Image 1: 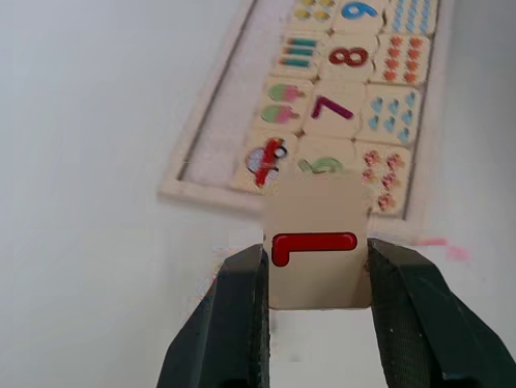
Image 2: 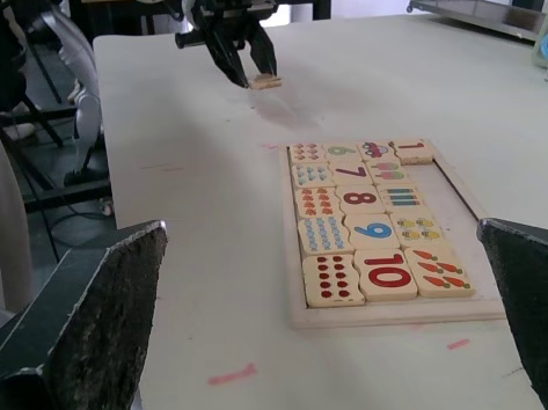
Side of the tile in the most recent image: right.
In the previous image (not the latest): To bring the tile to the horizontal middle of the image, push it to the left.
